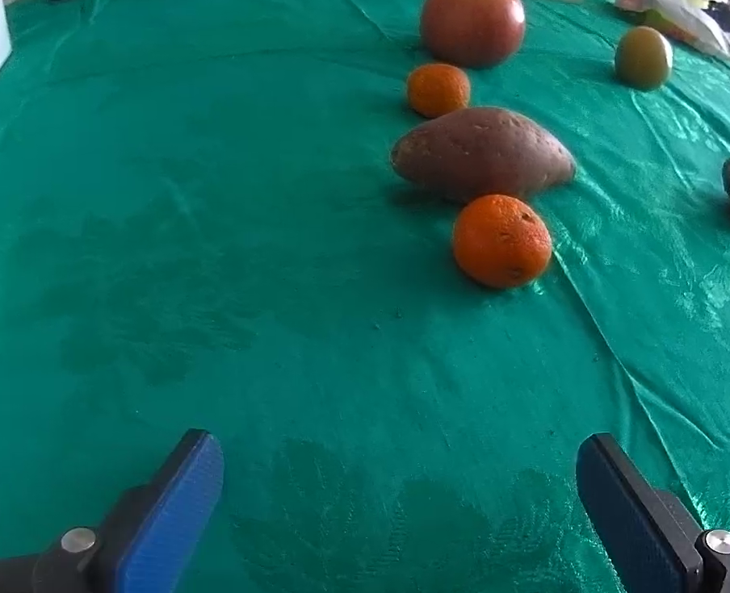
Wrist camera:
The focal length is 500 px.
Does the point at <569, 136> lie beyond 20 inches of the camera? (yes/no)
no
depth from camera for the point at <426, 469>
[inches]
4.9
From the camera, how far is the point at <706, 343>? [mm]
160
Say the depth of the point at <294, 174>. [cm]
19.7
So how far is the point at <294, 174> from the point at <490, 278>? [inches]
3.6
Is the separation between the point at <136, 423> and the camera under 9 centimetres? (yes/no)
no
